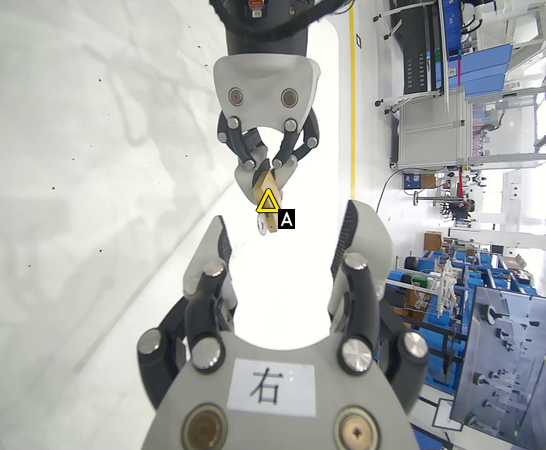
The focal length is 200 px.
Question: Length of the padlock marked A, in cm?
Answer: 4.4 cm.

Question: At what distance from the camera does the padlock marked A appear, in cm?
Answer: 17.2 cm.

